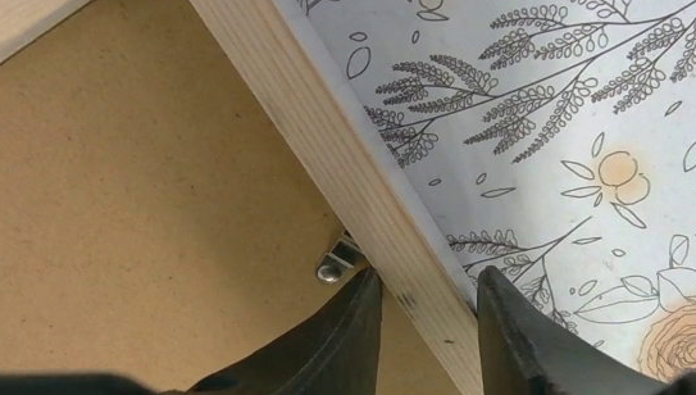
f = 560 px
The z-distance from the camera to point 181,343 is 17.0 centimetres.
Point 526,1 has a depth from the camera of 12.9 centimetres.
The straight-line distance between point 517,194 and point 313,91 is 6.2 centimetres.
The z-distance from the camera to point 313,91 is 13.0 centimetres.
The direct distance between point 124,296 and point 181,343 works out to 2.1 centimetres.
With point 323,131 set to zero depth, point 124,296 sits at 3.2 centimetres.
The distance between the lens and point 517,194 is 14.8 centimetres.
